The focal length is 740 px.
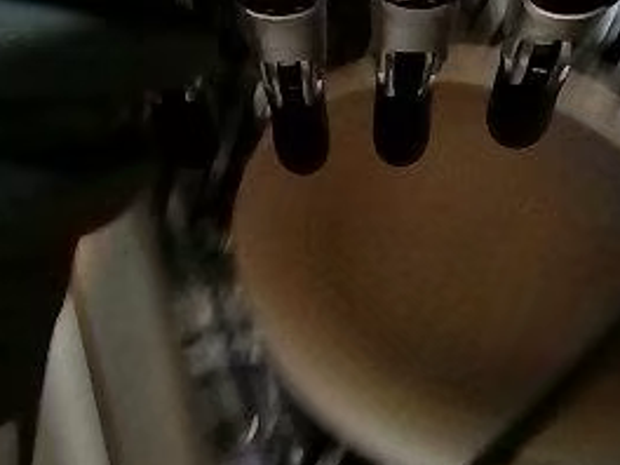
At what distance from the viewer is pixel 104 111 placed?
0.071m

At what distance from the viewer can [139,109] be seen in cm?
7.6

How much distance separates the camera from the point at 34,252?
0.075 meters

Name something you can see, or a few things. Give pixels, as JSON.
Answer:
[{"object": "cream plate", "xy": [494, 280]}]

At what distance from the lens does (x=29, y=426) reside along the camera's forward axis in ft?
0.323

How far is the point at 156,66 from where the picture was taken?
0.236 ft

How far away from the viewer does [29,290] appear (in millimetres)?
81
